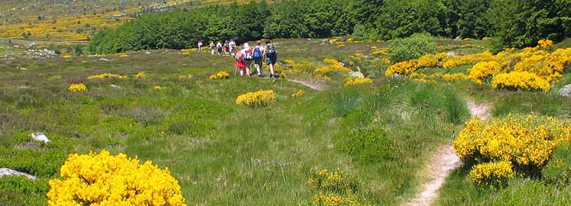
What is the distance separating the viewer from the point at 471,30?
74375 mm

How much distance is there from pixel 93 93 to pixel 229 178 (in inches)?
434

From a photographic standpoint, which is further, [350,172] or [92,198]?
[350,172]

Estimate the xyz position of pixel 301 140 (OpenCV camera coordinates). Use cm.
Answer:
(40, 93, 1258)

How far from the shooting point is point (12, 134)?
11041 mm

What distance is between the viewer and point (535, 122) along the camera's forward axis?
31.0 ft

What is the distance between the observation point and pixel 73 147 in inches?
430

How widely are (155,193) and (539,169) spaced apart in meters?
6.21

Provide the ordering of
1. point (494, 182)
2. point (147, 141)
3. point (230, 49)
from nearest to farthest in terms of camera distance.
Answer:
point (494, 182) < point (147, 141) < point (230, 49)

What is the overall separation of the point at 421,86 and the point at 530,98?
3092mm

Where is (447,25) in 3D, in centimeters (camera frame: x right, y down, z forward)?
(2560, -1222, 7821)

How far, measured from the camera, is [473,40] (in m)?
64.8

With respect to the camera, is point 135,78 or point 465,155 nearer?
point 465,155

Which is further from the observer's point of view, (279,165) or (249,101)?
(249,101)

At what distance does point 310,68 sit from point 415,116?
20240mm

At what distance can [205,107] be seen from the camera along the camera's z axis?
664 inches

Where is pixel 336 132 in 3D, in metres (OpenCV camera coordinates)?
(1.31, 0.75, 12.68)

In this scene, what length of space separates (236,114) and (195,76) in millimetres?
11832

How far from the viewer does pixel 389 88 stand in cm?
1591

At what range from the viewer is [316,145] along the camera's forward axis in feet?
39.4

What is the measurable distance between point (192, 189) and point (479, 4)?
235ft

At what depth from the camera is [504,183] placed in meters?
8.05

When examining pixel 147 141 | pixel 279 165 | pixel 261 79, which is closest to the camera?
pixel 279 165
